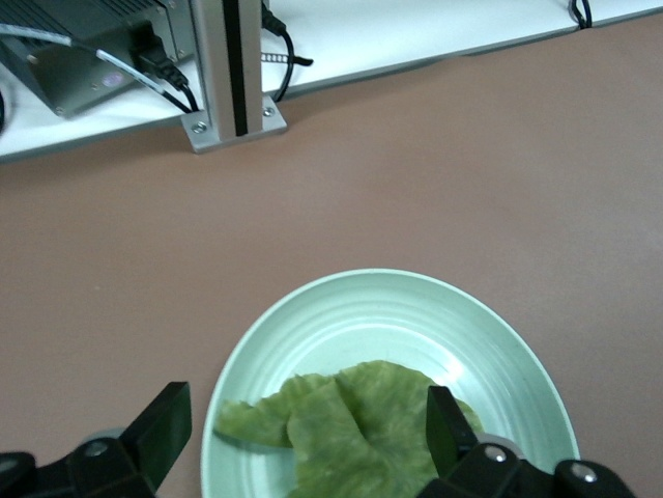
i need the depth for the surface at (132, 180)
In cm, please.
About 30.2 centimeters.

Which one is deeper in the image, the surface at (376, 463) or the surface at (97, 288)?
The surface at (97, 288).

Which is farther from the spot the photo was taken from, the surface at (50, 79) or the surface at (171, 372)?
The surface at (50, 79).

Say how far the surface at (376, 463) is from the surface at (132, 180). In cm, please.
About 25.8 centimeters.

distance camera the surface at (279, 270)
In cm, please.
About 27.9 centimeters.

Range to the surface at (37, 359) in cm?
About 22.9 centimeters.

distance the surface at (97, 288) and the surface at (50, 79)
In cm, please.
About 18.3 centimeters.

